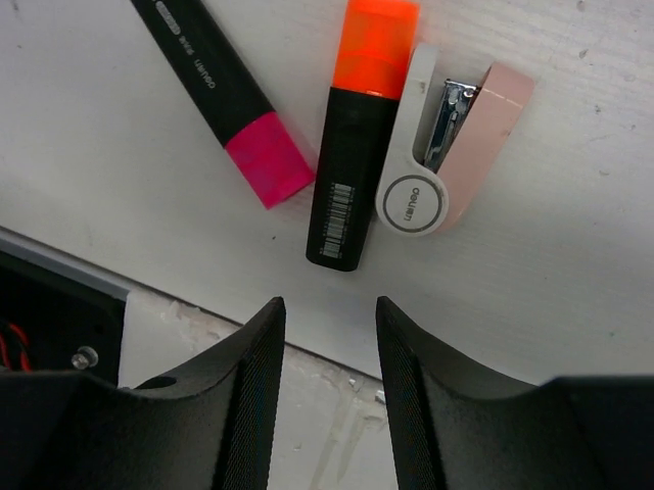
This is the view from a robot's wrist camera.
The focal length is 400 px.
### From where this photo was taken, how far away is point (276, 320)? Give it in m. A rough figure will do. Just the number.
0.12

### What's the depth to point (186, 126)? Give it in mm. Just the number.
181

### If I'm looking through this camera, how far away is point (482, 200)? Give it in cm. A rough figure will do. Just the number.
16

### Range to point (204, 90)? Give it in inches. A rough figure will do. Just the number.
6

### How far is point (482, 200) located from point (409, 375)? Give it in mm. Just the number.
104

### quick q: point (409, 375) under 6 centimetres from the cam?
Nope

